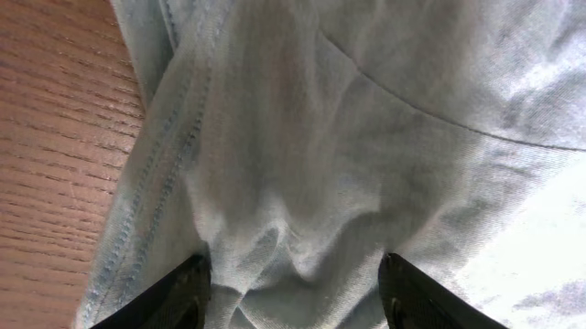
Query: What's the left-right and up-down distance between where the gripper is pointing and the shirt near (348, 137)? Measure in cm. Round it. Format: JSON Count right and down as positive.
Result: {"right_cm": 2, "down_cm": -4}
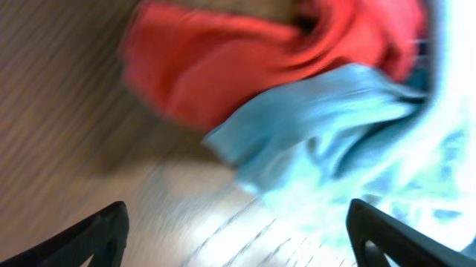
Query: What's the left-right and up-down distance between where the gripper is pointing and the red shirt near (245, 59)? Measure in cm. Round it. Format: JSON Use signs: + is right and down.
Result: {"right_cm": 0, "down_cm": -5}
